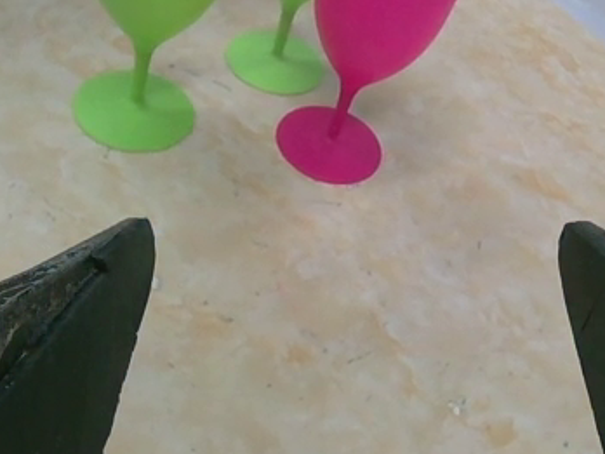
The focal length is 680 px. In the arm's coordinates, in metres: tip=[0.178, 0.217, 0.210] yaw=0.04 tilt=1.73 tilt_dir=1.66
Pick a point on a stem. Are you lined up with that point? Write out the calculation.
Stem: pixel (143, 56)
Where the gripper would land if it went straight down: below the image
Gap right in the image ≈ -0.090 m
Gap up in the image ≈ 0.235 m
Image right, in the arm's axes = (cos(yaw), sin(yaw)) = (cos(0.04), sin(0.04)) = (0.999, 0.040)
Image up, in the arm's axes = (-sin(yaw), cos(yaw)) = (-0.040, 0.999)
Move = gap right · image right + gap up · image up = -0.090 · (0.999, 0.040) + 0.235 · (-0.040, 0.999) = (-0.099, 0.231) m
New position = tip + move = (0.178, 0.217) + (-0.099, 0.231) = (0.079, 0.448) m
Distance to move = √((-0.099)² + 0.231²) = 0.251 m
Lined up (within 0.02 m)? 0.251 ≥ 0.02, so no
